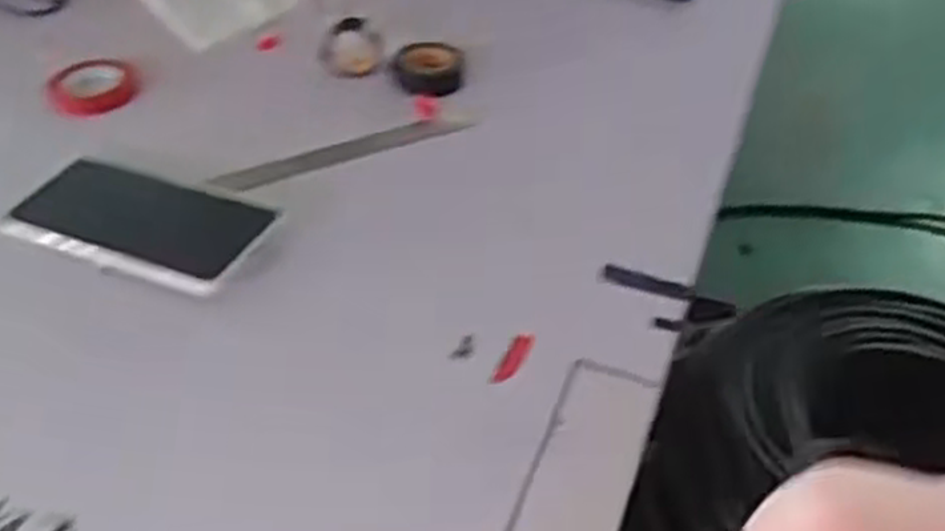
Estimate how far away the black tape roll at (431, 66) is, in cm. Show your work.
Edge pixels: (388, 68), (465, 68)
Real size ~ 5.7 cm
Apparent size = 465 - 388 = 77 px
Focal length ~ 1010 px
Distance from the camera = focal length * real size / apparent size = 1010 * 5.7 / 77 = 74.8 cm
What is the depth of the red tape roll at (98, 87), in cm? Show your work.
Edge pixels: (47, 97), (138, 76)
Real size ~ 7.0 cm
Apparent size = sqrt((138 - 47)**2 + (97 - 76)**2) = 93 px
Distance from the camera = focal length * real size / apparent size = 1010 * 7.0 / 93 = 76.0 cm
